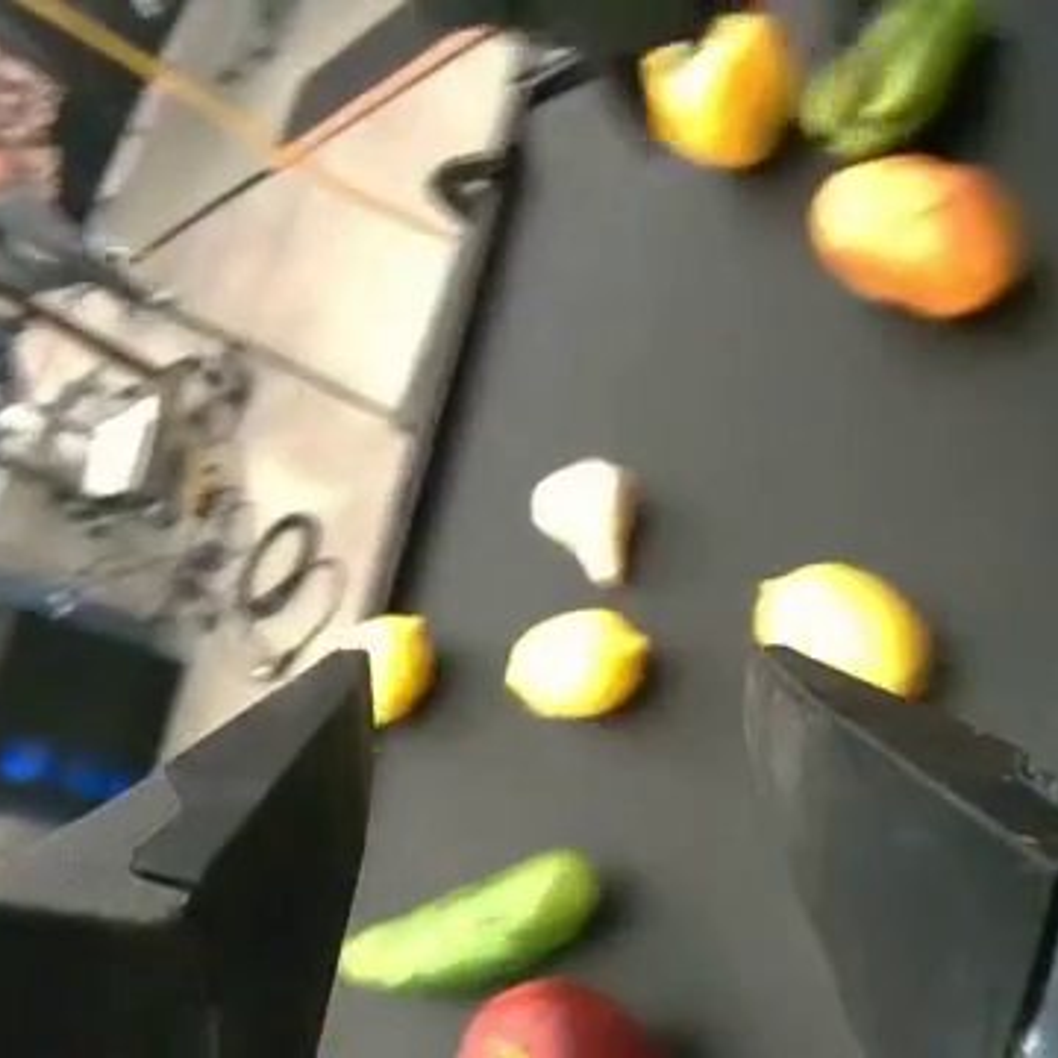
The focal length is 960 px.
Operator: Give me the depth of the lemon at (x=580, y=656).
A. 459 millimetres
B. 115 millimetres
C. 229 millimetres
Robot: A
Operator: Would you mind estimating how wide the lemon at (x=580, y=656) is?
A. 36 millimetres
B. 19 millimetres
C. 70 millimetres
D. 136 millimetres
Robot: C
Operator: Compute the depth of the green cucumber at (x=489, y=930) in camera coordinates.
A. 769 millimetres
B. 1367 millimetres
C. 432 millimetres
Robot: C
